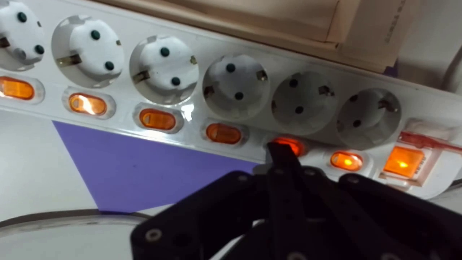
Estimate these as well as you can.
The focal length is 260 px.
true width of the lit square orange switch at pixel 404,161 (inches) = 0.9
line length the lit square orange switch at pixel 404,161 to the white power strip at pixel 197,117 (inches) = 5.5
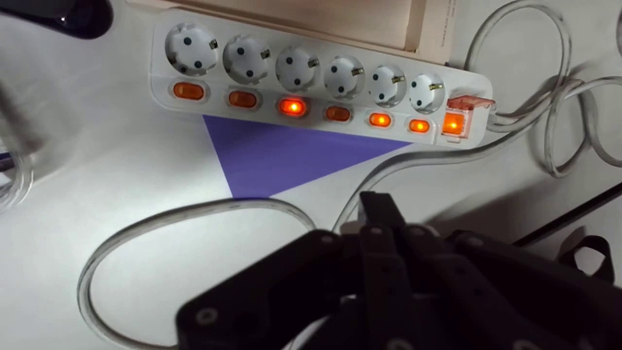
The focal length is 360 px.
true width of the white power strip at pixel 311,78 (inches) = 2.9
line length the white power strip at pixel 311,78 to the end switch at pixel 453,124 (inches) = 5.8
